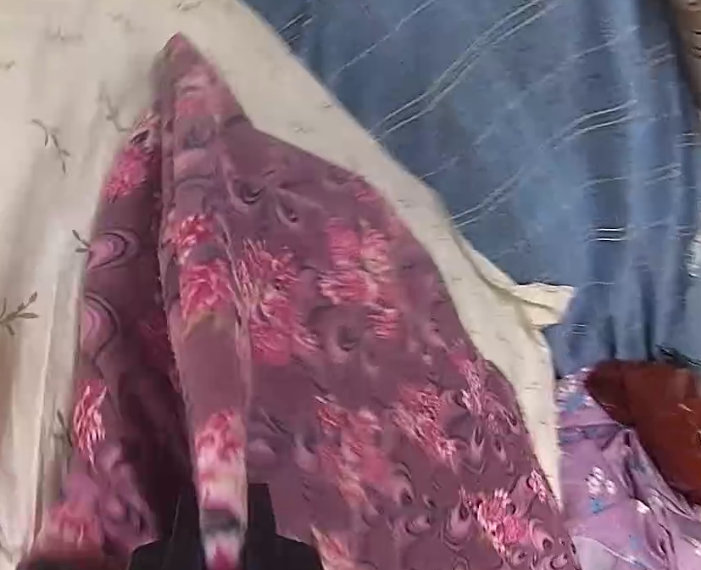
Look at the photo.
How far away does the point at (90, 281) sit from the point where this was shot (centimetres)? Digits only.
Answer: 16.9
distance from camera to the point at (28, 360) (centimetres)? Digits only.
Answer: 14.9
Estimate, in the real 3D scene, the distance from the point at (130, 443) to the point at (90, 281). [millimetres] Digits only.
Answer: 61
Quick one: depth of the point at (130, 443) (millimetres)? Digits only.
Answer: 150
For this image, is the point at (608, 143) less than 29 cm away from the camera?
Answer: No
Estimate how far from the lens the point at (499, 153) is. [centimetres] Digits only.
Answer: 57.0
